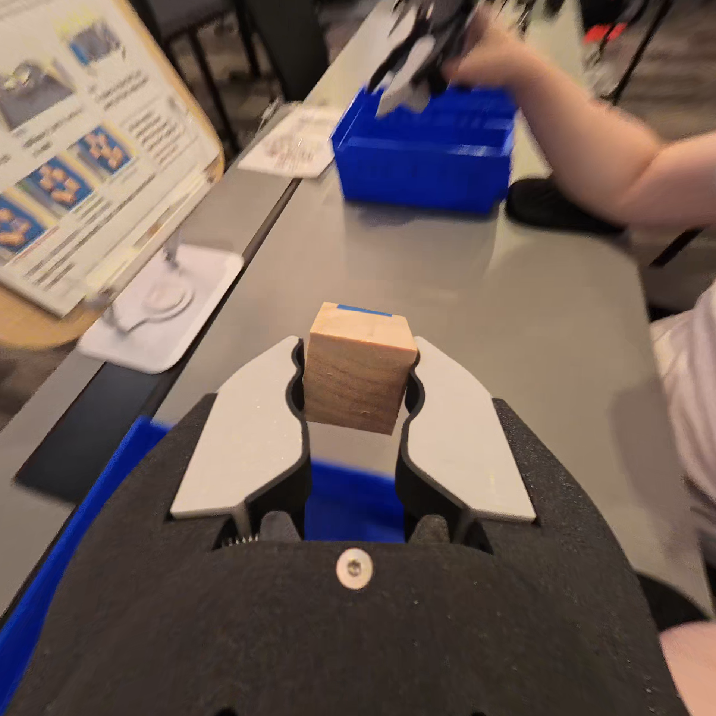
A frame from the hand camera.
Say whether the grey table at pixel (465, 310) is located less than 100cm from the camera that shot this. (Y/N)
Y

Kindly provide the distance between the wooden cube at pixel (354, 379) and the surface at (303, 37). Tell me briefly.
Around 155.7cm.

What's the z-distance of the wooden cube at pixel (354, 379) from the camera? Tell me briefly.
11.4cm.

